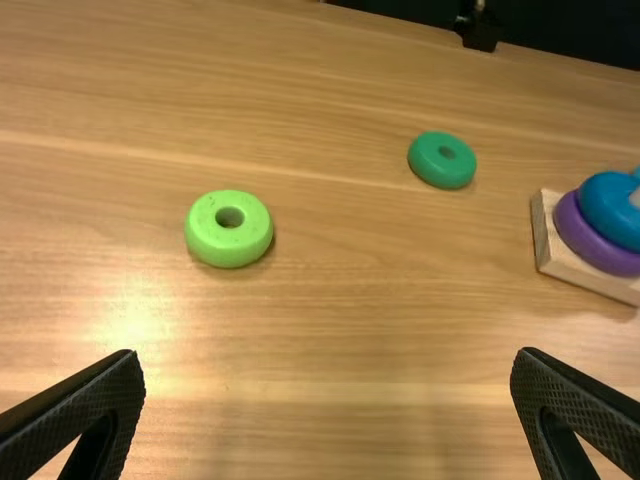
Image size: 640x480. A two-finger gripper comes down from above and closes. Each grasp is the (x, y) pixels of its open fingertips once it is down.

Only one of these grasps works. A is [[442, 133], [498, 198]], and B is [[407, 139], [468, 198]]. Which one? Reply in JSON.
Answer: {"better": "B", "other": "slips"}

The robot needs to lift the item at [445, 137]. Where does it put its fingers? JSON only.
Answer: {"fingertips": [[397, 145], [481, 187]]}

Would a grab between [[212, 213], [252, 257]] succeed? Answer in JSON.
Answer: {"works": false, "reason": "too_narrow"}

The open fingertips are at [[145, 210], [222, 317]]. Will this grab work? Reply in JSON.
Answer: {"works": false, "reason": "slips"}

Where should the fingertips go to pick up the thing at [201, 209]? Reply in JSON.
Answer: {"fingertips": [[165, 234], [288, 238]]}

